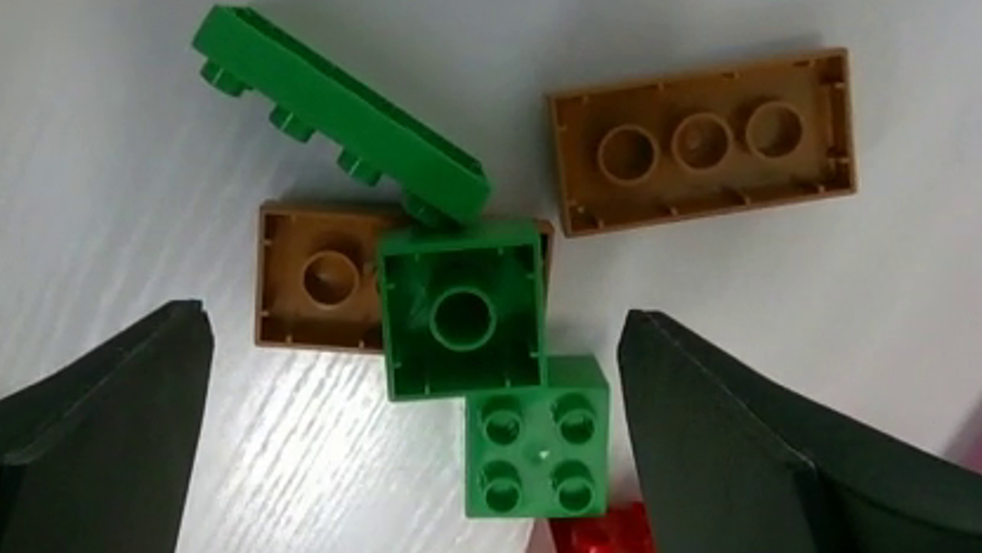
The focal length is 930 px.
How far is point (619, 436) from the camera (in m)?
0.223
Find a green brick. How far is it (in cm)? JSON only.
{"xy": [534, 443], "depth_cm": 20.4}
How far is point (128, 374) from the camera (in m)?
0.119
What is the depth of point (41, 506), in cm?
9.2
